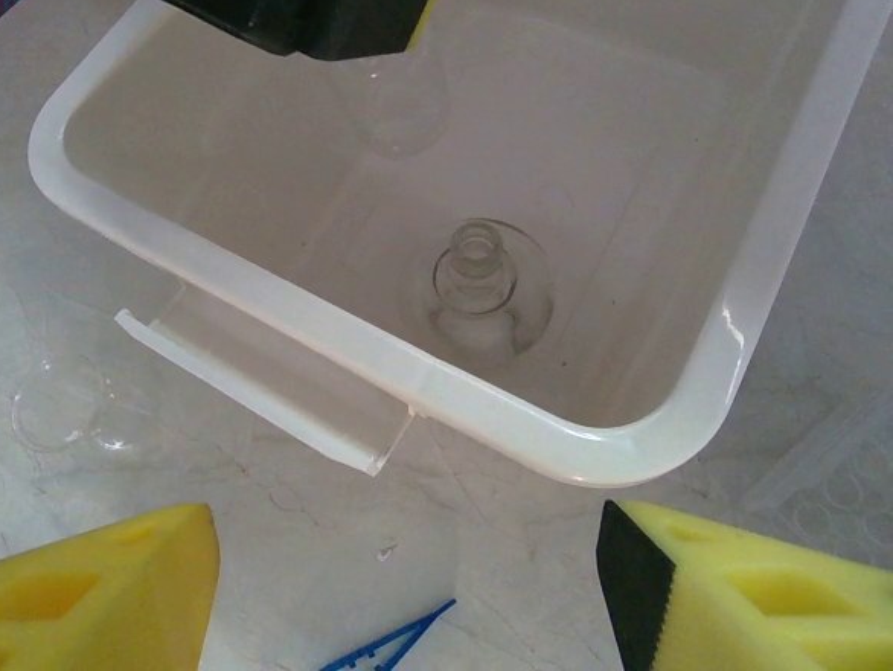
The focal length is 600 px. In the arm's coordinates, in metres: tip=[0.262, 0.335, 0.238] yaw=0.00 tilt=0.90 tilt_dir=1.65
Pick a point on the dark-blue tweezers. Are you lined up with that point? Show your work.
Dark-blue tweezers: at (424, 622)
Where the gripper would land if lowered vertically: (452, 567)
Error right in the picture ~ -0.015 m
Error up in the picture ~ -0.024 m
Picture right, in the arm's axes = (cos(yaw), sin(yaw)) = (cos(0.00), sin(0.00)) = (1.000, 0.000)
Picture up, in the arm's axes = (-sin(yaw), cos(yaw)) = (0.000, 1.000)
Move = error right * picture right + error up * picture up = -0.015 * (1.000, 0.000) + (-0.024) * (0.000, 1.000) = (-0.015, -0.024) m
Goal = tip + move = (0.262, 0.335) + (-0.015, -0.024) = (0.247, 0.311) m
Length of the move = sqrt((-0.015)**2 + (-0.024)**2) = 0.028 m
Lined up (within 0.02 m)? 0.028 >= 0.02, so no
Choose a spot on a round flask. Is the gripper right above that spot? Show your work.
Round flask: at (474, 287)
Where the gripper would land if lowered vertically: (452, 567)
Error right in the picture ~ 0.016 m
Error up in the picture ~ 0.113 m
Picture right, in the arm's axes = (cos(yaw), sin(yaw)) = (cos(0.00), sin(0.00)) = (1.000, 0.000)
Picture up, in the arm's axes = (-sin(yaw), cos(yaw)) = (0.000, 1.000)
Move = error right * picture right + error up * picture up = 0.016 * (1.000, 0.000) + 0.113 * (0.000, 1.000) = (0.016, 0.113) m
Goal = tip + move = (0.262, 0.335) + (0.016, 0.113) = (0.278, 0.448) m
Length of the move = sqrt(0.016**2 + 0.113**2) = 0.114 m
Lined up (within 0.02 m)? 0.114 >= 0.02, so no
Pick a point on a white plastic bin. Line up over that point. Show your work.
White plastic bin: at (300, 302)
Where the gripper would land if lowered vertically: (452, 567)
Error right in the picture ~ -0.035 m
Error up in the picture ~ 0.065 m
Picture right, in the arm's axes = (cos(yaw), sin(yaw)) = (cos(0.00), sin(0.00)) = (1.000, 0.000)
Picture up, in the arm's axes = (-sin(yaw), cos(yaw)) = (0.000, 1.000)
Move = error right * picture right + error up * picture up = -0.035 * (1.000, 0.000) + 0.065 * (0.000, 1.000) = (-0.035, 0.065) m
Goal = tip + move = (0.262, 0.335) + (-0.035, 0.065) = (0.227, 0.400) m
Length of the move = sqrt((-0.035)**2 + 0.065**2) = 0.074 m
Lined up before moving (within 0.02 m)? 0.074 >= 0.02, so no
